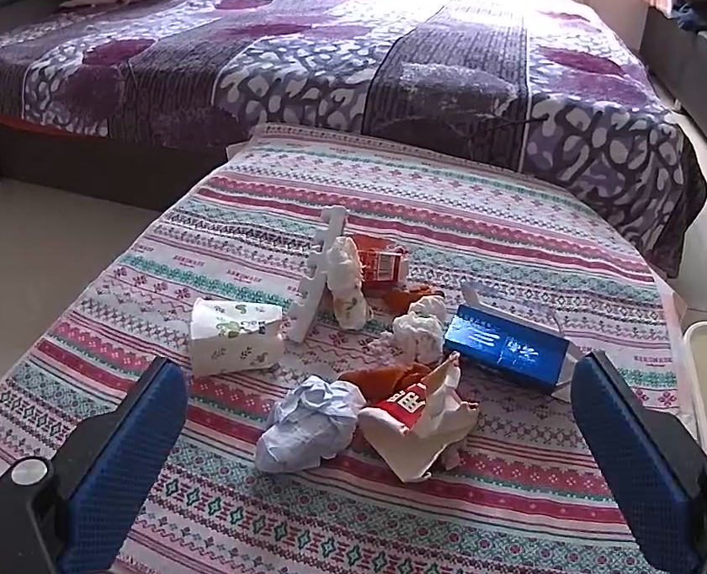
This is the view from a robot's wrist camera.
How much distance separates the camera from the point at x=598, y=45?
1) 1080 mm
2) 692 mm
1
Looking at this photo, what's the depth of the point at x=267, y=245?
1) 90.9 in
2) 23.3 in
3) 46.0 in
2
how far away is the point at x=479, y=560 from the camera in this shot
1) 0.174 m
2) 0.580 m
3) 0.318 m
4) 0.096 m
3
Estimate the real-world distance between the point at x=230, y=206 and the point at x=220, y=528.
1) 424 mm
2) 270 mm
1
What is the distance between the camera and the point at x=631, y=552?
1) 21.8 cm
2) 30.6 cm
2
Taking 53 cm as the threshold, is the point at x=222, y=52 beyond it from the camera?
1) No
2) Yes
2
